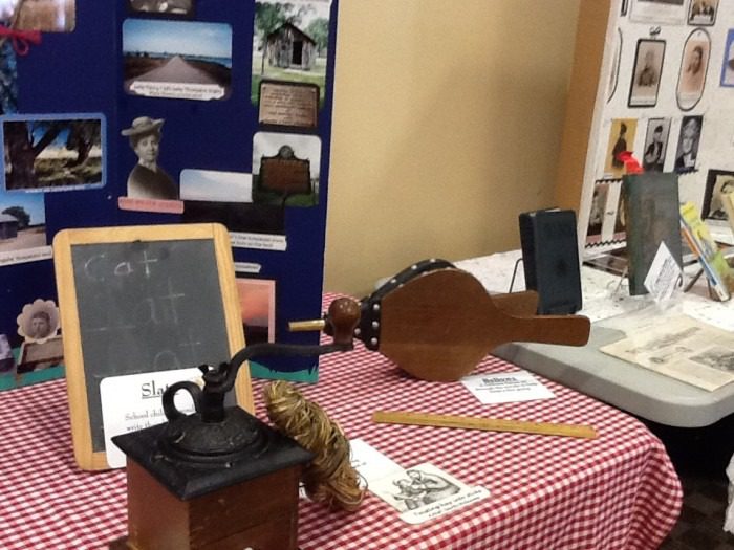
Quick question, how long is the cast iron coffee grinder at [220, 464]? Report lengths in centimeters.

32.7cm.

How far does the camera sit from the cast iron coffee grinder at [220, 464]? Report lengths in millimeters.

1307mm.

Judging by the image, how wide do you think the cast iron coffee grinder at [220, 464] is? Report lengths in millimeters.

180mm.

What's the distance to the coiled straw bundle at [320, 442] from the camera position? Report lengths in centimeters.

139.8cm.

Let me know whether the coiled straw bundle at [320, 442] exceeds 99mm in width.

No.

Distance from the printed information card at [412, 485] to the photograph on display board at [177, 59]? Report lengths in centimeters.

61.4cm.

